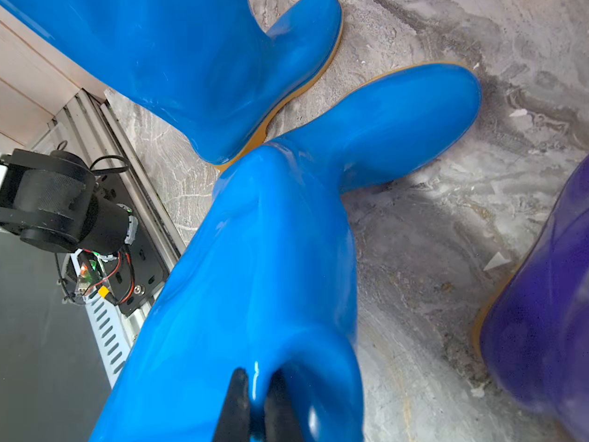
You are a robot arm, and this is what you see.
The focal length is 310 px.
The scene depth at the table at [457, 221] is 293 millimeters.
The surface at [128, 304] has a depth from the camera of 350 millimeters.
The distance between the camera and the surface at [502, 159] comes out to 299 millimeters.
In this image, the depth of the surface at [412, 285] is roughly 287 millimeters.
